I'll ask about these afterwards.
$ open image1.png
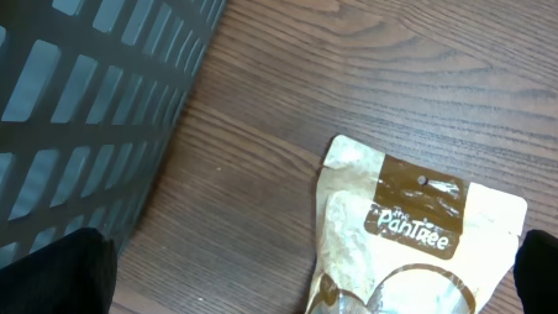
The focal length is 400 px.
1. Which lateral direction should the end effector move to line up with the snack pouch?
Right
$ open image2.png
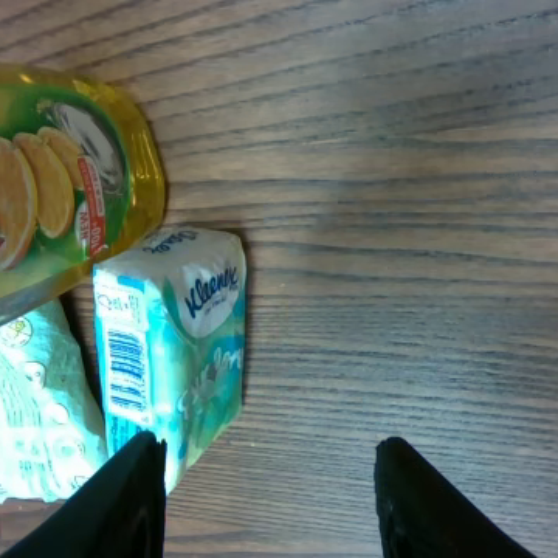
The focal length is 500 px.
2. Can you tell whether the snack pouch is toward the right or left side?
Left
